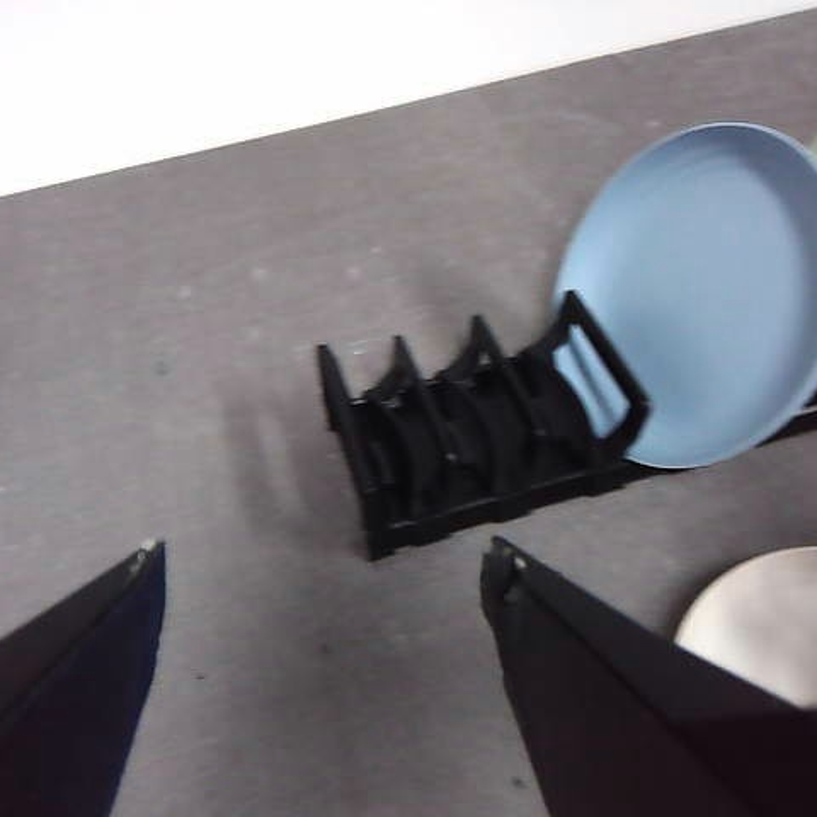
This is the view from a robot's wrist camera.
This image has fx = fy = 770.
From the fingertips, the distance to the blue plate at pixel <705, 281> comes to 42.0 centimetres.
